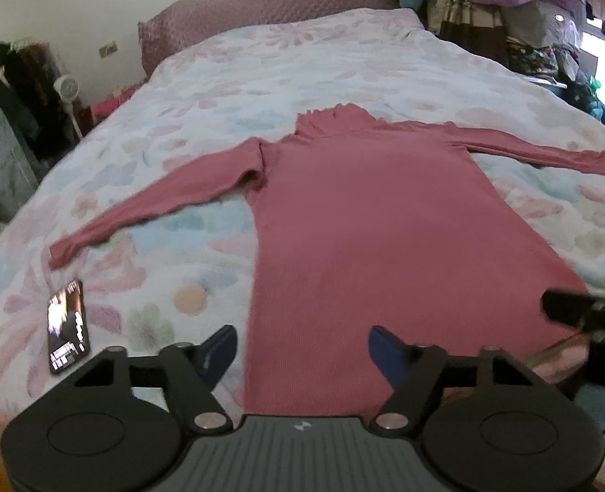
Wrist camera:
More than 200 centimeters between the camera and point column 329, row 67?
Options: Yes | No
No
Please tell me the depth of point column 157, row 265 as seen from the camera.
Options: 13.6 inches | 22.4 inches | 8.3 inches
13.6 inches
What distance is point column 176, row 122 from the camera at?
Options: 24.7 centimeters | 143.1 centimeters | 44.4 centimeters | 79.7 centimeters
79.7 centimeters
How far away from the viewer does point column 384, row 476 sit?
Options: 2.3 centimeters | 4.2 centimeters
4.2 centimeters
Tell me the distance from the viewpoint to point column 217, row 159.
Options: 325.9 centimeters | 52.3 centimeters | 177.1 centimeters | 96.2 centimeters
52.3 centimeters
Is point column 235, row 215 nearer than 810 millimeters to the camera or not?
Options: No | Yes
Yes
